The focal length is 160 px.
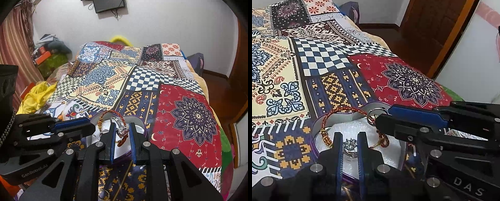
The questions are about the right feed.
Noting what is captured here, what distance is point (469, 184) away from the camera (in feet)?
0.230

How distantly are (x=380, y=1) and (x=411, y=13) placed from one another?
437 mm

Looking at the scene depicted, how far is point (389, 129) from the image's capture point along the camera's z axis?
136mm

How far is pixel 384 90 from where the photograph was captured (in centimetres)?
24.7

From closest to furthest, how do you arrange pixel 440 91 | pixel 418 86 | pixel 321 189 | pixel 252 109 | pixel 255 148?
1. pixel 321 189
2. pixel 255 148
3. pixel 252 109
4. pixel 418 86
5. pixel 440 91

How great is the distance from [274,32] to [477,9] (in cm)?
116.4

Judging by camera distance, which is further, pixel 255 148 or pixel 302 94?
pixel 302 94

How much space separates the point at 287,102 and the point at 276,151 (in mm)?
71

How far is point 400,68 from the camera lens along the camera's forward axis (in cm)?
30.6

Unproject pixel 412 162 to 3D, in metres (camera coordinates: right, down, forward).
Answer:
(0.045, 0.073, 0.179)

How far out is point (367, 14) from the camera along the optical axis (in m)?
1.668

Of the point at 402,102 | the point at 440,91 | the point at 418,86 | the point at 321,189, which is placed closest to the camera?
the point at 321,189

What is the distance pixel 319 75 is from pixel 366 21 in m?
1.745

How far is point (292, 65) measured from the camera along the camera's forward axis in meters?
0.223

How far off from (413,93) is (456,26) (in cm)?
97.1

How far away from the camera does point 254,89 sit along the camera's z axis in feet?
0.568

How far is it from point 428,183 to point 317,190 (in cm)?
5.5

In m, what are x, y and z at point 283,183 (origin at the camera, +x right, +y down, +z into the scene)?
(-0.045, 0.043, 0.064)

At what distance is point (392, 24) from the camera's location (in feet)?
6.712

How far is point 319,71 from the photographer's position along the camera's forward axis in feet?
0.803

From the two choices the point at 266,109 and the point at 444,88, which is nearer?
the point at 266,109

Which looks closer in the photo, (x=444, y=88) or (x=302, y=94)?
(x=302, y=94)

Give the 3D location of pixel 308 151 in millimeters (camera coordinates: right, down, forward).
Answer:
(-72, 57, 160)
